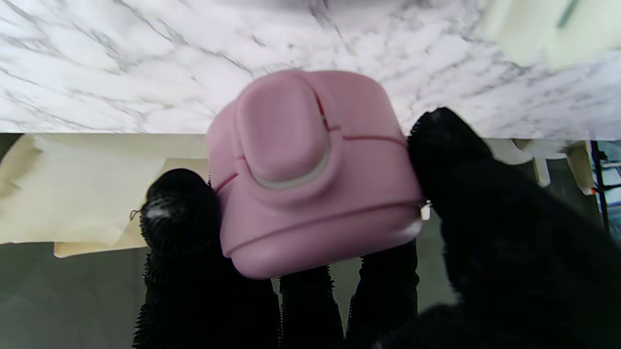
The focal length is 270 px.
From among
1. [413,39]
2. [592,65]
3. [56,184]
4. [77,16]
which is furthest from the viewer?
[56,184]

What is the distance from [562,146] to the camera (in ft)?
3.291

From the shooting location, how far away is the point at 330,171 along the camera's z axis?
0.227 ft

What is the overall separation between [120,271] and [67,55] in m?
0.340

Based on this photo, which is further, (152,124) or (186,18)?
(152,124)

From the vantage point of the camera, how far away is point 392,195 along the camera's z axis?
0.073m

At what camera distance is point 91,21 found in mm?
146

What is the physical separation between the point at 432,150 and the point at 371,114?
0.79 inches

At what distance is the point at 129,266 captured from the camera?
1.332 feet

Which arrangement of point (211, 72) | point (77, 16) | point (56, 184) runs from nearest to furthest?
point (77, 16), point (211, 72), point (56, 184)

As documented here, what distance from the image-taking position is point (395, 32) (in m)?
0.178

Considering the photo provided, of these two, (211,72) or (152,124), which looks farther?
(152,124)

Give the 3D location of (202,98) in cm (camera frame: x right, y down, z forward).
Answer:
(-9.9, -7.8, 26.0)

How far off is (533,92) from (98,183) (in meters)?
0.595

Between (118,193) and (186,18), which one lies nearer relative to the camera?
(186,18)

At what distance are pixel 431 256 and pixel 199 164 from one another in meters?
0.612

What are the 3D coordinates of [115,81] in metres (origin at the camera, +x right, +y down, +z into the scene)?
(-0.153, -0.079, 0.213)

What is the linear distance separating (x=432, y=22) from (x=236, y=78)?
0.151 meters

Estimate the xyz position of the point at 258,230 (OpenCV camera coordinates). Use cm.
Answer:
(-1.2, 1.4, 7.1)

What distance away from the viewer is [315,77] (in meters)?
0.076

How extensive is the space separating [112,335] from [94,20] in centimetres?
43.3

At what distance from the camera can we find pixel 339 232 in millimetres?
70

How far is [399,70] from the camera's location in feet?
0.763
